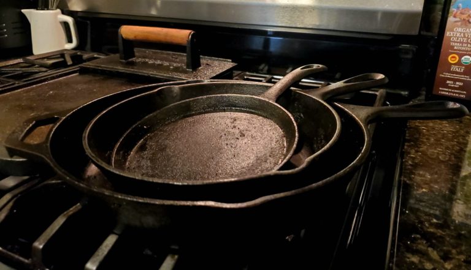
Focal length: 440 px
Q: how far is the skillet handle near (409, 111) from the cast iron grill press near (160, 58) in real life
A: 0.420 metres.
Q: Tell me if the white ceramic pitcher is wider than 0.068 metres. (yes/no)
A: Yes.
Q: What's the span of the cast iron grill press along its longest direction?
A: 0.233 metres.
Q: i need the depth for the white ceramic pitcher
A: 0.857 metres.
